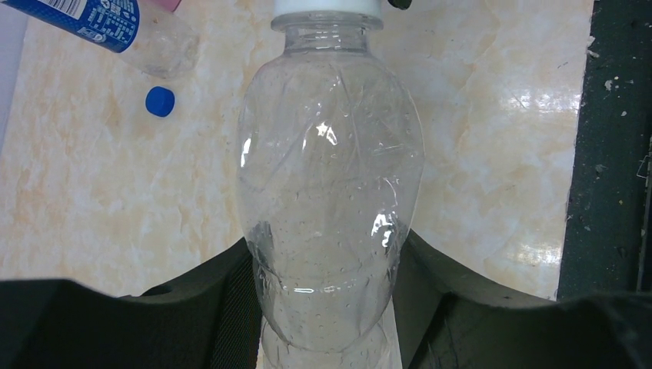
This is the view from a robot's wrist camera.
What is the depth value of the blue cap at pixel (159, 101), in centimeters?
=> Approximately 33.7 cm.
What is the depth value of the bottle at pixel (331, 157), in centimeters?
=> Approximately 9.0 cm.
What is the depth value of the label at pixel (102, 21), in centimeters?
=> Approximately 25.5 cm.
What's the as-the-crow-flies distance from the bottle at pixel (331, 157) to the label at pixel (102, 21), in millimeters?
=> Straight line: 270 mm.
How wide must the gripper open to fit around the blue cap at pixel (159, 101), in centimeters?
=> Around 3.0 cm, I'd say.
